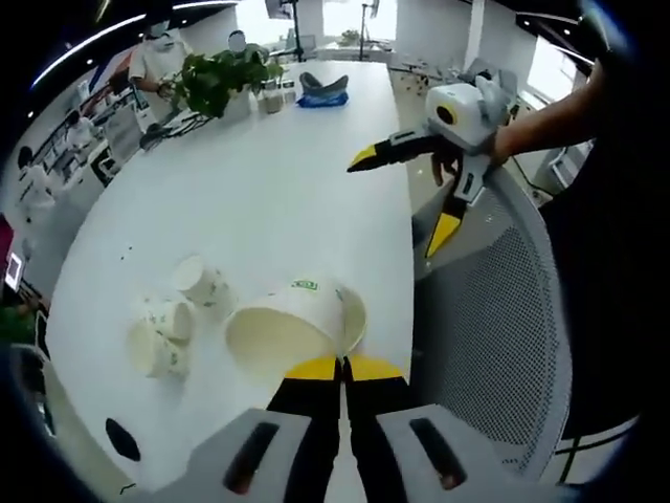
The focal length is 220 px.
1. Need depth of the point at (490, 258) from the camera. (in m) Use a full sentence.
From where the picture was taken, the point at (490, 258) is about 0.244 m away.
2. More than 0.8 m between the camera and the point at (386, 271)? Yes or no?
No.
3. Check which of the point at (453, 286) and the point at (448, 376) is farther from the camera. Use a full sentence.
Of the point at (453, 286) and the point at (448, 376), the one farther from the camera is the point at (453, 286).
